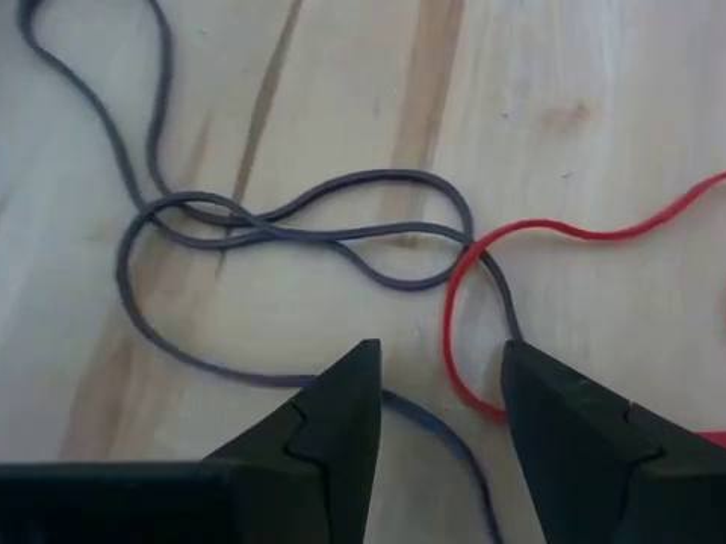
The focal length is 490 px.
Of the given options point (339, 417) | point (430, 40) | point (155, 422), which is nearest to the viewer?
point (339, 417)

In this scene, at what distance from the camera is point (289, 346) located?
0.112m

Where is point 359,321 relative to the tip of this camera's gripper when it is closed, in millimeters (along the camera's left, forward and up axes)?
(19, 4, 9)

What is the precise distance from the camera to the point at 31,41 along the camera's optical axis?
0.133 meters

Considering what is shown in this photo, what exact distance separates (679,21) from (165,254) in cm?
15.0

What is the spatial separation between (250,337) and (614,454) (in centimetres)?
7.8

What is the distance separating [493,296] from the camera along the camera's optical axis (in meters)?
0.112

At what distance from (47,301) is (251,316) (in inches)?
1.85

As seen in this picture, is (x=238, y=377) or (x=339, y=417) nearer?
(x=339, y=417)

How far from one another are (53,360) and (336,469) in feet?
0.273

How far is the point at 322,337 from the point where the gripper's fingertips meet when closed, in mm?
28

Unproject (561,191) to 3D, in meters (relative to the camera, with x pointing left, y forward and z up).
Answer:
(-0.049, 0.118, 0.020)

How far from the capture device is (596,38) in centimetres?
12.9

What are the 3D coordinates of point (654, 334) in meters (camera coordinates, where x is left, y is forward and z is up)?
(-0.068, 0.109, -0.015)

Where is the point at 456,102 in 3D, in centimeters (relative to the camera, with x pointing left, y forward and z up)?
(-2.4, 12.6, 4.4)

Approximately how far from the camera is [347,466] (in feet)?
0.223

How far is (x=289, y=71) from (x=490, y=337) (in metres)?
0.085

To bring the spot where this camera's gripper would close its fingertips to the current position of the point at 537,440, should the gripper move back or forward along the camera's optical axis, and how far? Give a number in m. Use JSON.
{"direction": "back", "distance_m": 0.024}

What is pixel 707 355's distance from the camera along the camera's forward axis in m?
0.107

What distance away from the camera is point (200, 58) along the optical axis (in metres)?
0.132

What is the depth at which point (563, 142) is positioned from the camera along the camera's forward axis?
0.399 ft

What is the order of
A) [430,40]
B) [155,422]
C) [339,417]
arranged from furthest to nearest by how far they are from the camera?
[430,40], [155,422], [339,417]

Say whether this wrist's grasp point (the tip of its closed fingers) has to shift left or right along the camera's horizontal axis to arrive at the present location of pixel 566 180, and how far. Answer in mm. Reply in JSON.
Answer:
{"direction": "right", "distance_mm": 32}

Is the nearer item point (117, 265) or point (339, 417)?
point (339, 417)

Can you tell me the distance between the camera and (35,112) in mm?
129

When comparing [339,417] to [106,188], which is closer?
[339,417]

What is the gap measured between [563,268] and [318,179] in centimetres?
6.3
